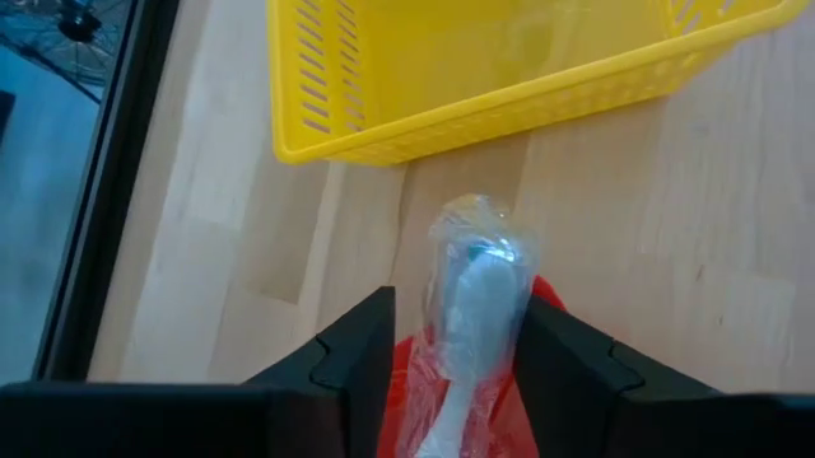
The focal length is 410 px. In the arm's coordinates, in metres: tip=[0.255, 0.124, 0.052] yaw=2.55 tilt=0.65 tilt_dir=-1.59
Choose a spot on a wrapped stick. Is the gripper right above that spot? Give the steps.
Wrapped stick: at (474, 305)
Going straight down, the gripper lands at: (449, 304)
Error right in the picture ≈ 0.010 m
Error up in the picture ≈ -0.001 m
Picture right, in the arm's axes = (cos(yaw), sin(yaw)) = (cos(2.55), sin(2.55)) = (-0.830, 0.558)
Picture up, in the arm's axes = (-sin(yaw), cos(yaw)) = (-0.558, -0.830)
Move = error right * picture right + error up * picture up = 0.010 * (-0.830, 0.558) + (-0.001) * (-0.558, -0.830) = (-0.008, 0.006) m
Goal = tip + move = (0.255, 0.124) + (-0.008, 0.006) = (0.247, 0.130) m
Distance to move = sqrt((-0.008)^2 + 0.006^2) = 0.010 m
Lined up (within 0.02 m)? 0.010 < 0.02, so yes
